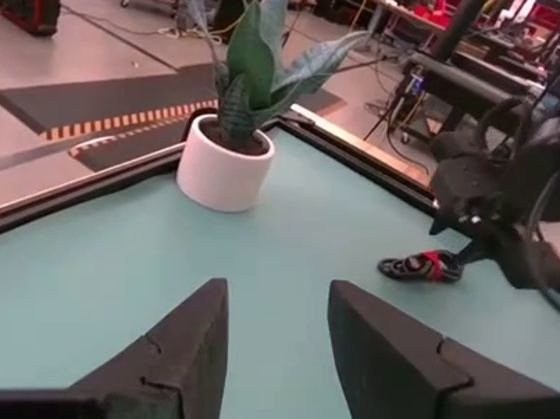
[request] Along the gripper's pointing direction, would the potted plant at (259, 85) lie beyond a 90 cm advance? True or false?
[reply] false
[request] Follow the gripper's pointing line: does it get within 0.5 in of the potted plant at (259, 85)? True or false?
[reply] false
